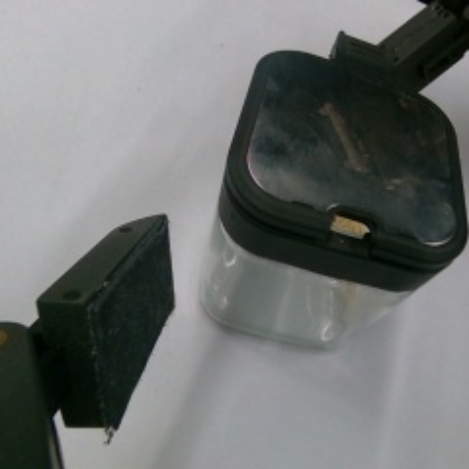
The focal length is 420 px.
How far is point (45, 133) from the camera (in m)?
0.203
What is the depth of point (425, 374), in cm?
19.2
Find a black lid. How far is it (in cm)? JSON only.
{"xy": [342, 202], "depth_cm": 11.5}
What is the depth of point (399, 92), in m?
0.149
